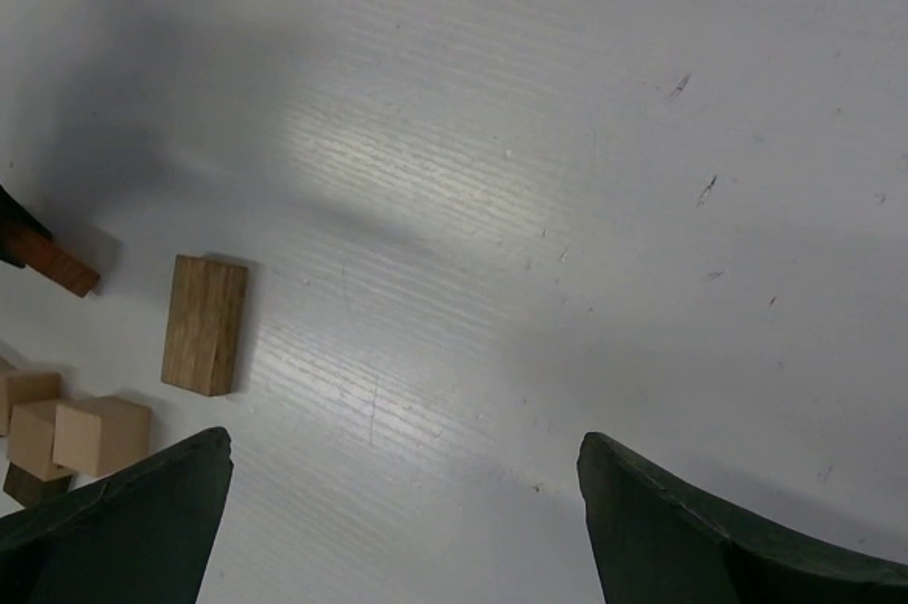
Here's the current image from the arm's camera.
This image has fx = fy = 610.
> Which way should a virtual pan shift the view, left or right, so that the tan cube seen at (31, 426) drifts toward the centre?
Left
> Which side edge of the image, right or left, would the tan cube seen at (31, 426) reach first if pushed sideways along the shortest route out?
Left
